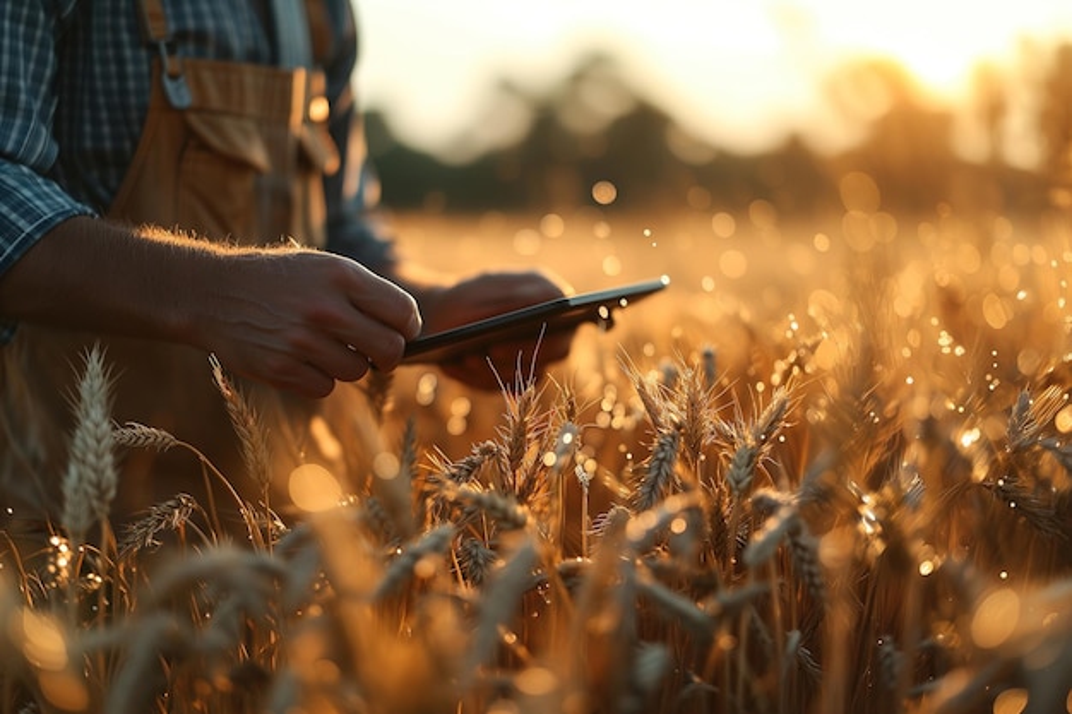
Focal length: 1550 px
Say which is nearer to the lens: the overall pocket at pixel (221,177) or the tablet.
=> tablet
